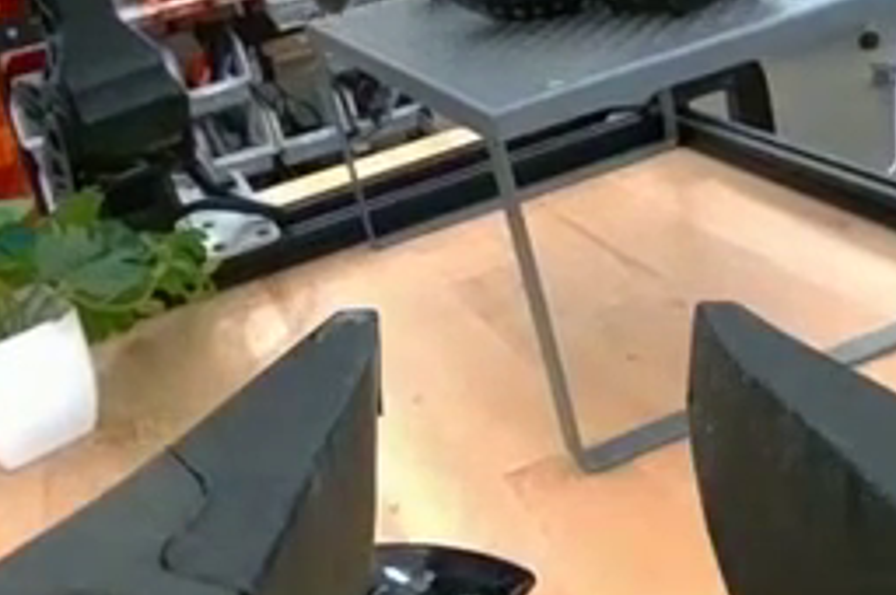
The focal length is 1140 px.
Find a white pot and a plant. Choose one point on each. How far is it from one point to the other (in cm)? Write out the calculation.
White pot: pixel (26, 379), depth ≈ 53.7 cm
Plant: pixel (1, 267), depth ≈ 53.2 cm
Difference in the image plane ≈ 5.4 cm
Depth difference = 53.7 − 53.2 = 0.5 cm
Distance = √(difference in the image plane² + depth difference²) = √(5.4² + 0.5²) = 5.4 cm
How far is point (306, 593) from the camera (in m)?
0.071
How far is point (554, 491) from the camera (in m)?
0.430
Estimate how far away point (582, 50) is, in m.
0.447
